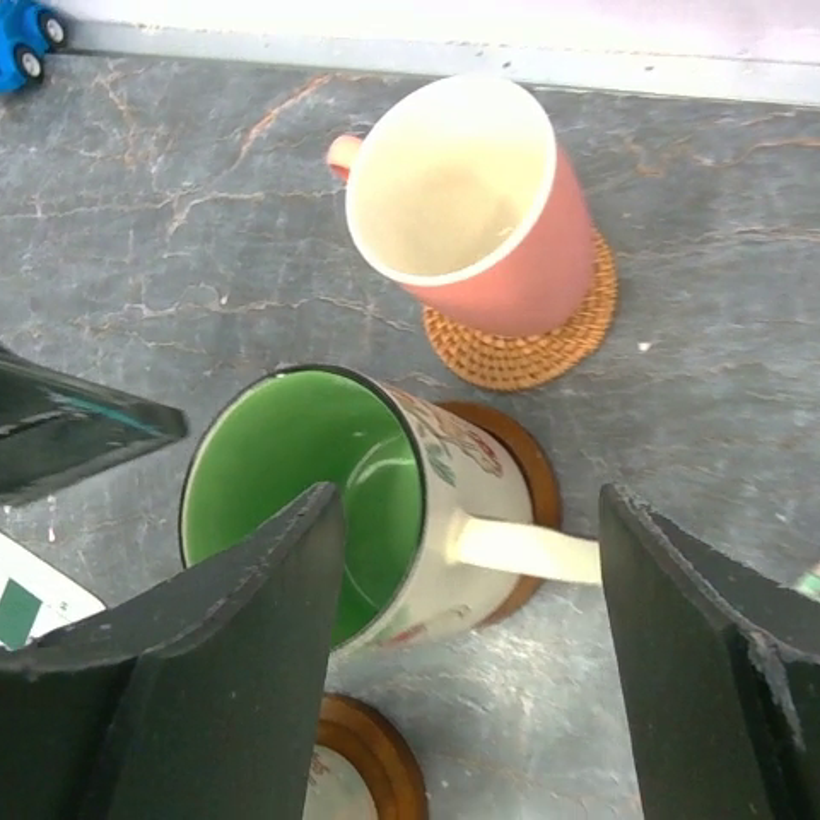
In 3D, how far are the fingertips from the green-inside cup at (313, 427)?
[A] 0.216 m
[B] 0.151 m
Answer:
B
Measured only along the gripper's pointing direction, how far away from the fingertips is the woven coaster at (504, 363)?
[A] 0.328 m
[B] 0.657 m
[C] 1.318 m
[D] 0.164 m
Answer:
D
How far ahead along the tool axis is the small pink cup at (468, 221) from the TCP?
[A] 0.370 m
[B] 0.109 m
[C] 0.059 m
[D] 0.201 m
Answer:
D
Robot, how far forward along the gripper's axis is the wooden coaster at (357, 733) from your fingertips?
[A] 0.020 m
[B] 0.038 m
Answer:
A
Which way should the end effector shift to line up with the wooden coaster at (357, 733), left or right?
[A] left
[B] right
Answer:
A
Determine whether the gripper is lined up with the small pink cup at (468, 221) to a tolerance of 0.04 m.
[A] No
[B] Yes
Answer:
A
